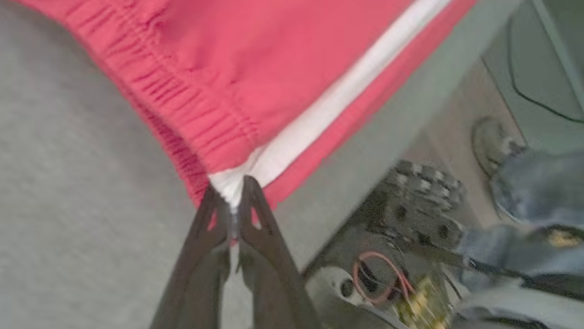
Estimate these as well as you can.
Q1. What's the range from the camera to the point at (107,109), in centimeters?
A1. approximately 15.3 cm

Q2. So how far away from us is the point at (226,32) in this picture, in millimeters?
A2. approximately 128 mm

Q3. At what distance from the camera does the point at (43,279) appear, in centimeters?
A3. approximately 14.1 cm

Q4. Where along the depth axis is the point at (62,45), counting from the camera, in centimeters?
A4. approximately 14.0 cm

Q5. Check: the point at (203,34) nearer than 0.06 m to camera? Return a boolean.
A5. false

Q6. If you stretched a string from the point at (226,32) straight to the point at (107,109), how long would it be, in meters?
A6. approximately 0.074 m

